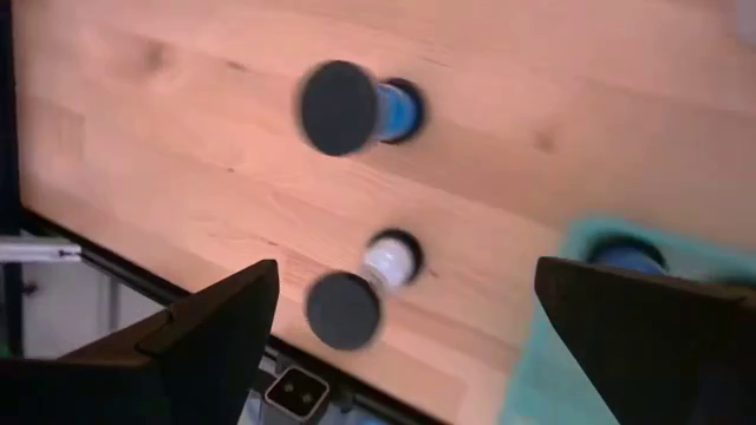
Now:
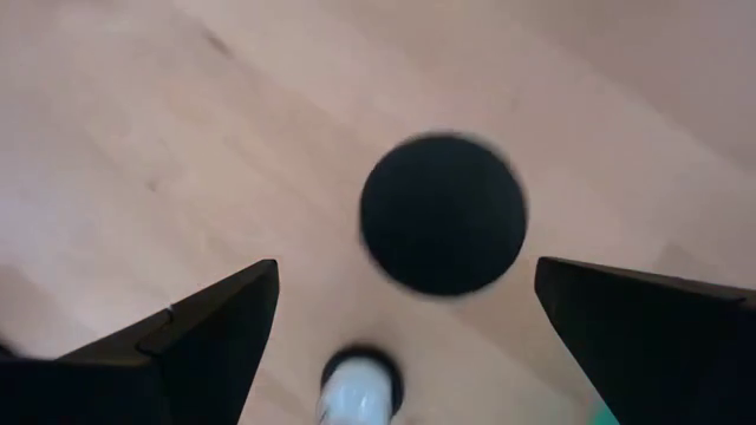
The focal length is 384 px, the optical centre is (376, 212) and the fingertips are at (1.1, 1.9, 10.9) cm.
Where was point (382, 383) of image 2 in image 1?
[405, 251]
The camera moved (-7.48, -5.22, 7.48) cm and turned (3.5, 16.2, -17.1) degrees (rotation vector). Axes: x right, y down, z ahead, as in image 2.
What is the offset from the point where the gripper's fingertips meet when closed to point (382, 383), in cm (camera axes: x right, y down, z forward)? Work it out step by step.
In image 1: (405, 251)
Lens distortion: small
Corrected for the turn = (405, 251) rotated by (-3.5, -16.2, 17.1) degrees = (280, 266)
Disparity in y = 266 - 383 = -117 px
Pixels from centre = 266 - 212 = 54 px
Depth = (focal length × move down - pixels from centre × move ahead) / disparity = (384 × (-5.22) - 54 × 7.48) / (-117) = (-2004.48 - 403.92) / (-117) = -2408.4 / (-117) = 20.6 cm
Right of the camera = (x - centre x) × depth / focal length = (382 - 376) × 20.6 / 384 = 0.3 cm
Down from the camera = (y - centre y) × depth / focal length = (383 - 212) × 20.6 / 384 = 9.2 cm
From the fingertips = (right, down, depth) - fingertips = (0.3, 9.2, 20.6) - (1.1, 1.9, 10.9) = (-0.8, 7.3, 9.7) cm
Would closing now pinch that exact spot? no
